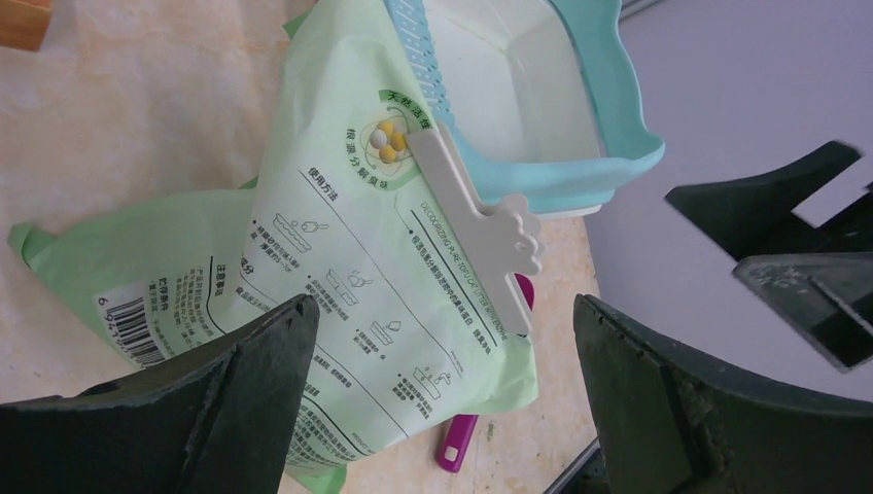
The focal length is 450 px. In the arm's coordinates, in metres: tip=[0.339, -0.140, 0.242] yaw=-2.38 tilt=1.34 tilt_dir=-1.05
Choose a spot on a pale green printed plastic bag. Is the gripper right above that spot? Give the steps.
Pale green printed plastic bag: pixel (338, 231)
Where the gripper would land: (200, 359)
Gap right in the picture ≈ 0.004 m
Gap up in the picture ≈ 0.050 m
Picture right, in the arm's axes = (cos(yaw), sin(yaw)) = (cos(-2.38), sin(-2.38)) = (-0.724, -0.690)
Picture up, in the arm's axes = (-sin(yaw), cos(yaw)) = (0.690, -0.724)
Move = gap right × picture right + gap up × picture up = 0.004 × (-0.724, -0.690) + 0.050 × (0.690, -0.724) = (0.032, -0.039) m
Goal = tip + move = (0.339, -0.140) + (0.032, -0.039) = (0.371, -0.179) m
Length of the move = √(0.032² + (-0.039)²) = 0.050 m
Lined up (within 0.02 m)? 0.050 ≥ 0.02, so no
